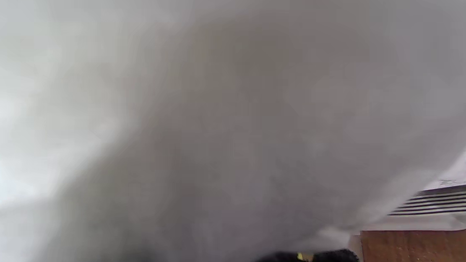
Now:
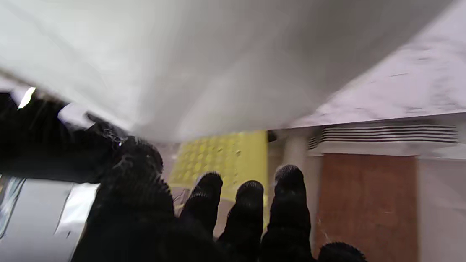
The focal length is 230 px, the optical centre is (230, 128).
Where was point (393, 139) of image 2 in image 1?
[435, 211]
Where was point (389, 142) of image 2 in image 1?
[433, 215]
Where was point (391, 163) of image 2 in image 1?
[443, 240]
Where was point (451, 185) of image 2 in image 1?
out of view
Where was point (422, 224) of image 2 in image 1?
out of view
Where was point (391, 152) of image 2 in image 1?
[438, 227]
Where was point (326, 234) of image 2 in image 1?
out of view
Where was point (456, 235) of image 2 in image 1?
out of view
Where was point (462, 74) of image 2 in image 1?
out of view
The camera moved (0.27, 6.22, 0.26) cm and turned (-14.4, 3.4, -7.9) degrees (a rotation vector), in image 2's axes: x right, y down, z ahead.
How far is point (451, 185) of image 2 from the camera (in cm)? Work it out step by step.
Same point in image 1: out of view, so can't triangulate
Estimated depth ≈ 36.5 cm
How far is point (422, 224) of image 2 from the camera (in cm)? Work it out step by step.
Same point in image 1: out of view, so can't triangulate
Estimated depth ≈ 37.0 cm
